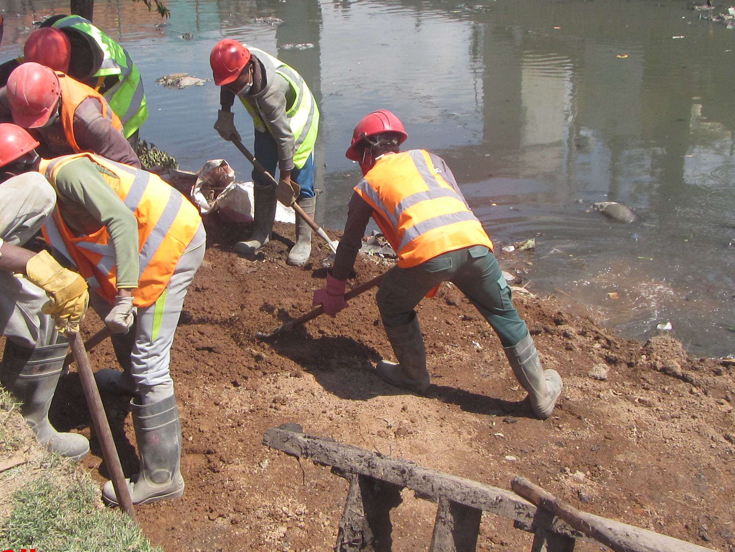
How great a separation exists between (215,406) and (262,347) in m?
0.65

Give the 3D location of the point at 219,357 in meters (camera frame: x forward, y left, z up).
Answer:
(4.69, 0.77, -0.42)

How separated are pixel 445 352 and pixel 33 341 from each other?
2368 mm

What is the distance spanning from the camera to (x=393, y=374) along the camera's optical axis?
4612 mm

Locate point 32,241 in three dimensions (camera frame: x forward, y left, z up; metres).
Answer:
(3.97, 1.49, 0.16)

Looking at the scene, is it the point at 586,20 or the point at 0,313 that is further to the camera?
the point at 586,20

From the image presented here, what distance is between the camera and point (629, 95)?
387 inches

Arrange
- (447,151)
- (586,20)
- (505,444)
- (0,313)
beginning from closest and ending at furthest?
(0,313)
(505,444)
(447,151)
(586,20)

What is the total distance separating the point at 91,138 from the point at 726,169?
568 cm

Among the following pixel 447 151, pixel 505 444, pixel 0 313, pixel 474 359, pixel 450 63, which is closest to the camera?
pixel 0 313

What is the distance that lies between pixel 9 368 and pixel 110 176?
0.86 meters

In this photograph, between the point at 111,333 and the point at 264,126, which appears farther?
the point at 264,126

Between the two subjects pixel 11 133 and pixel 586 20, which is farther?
pixel 586 20

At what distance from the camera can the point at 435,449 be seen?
13.2 feet

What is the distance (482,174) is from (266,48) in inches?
203

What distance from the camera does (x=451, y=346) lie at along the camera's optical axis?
5051 millimetres

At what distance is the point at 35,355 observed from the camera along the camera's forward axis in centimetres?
342

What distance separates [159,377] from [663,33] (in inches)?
423

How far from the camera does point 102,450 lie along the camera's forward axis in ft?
11.4

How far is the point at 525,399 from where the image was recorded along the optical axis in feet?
14.8

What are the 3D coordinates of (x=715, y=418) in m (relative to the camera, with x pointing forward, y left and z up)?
(4.43, -1.71, -0.69)

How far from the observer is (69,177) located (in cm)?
317

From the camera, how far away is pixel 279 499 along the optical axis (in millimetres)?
3711
